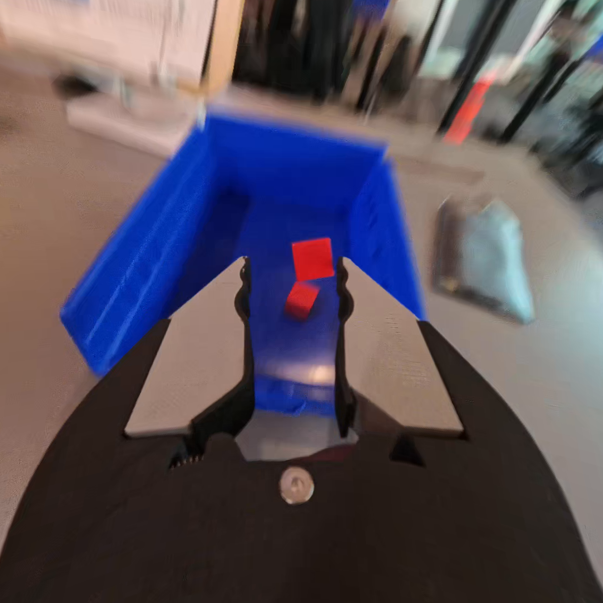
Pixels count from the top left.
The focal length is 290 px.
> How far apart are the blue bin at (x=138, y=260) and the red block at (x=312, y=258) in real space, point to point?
14.9cm
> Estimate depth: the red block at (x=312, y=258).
14.6cm
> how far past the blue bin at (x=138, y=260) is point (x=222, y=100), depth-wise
38.9cm
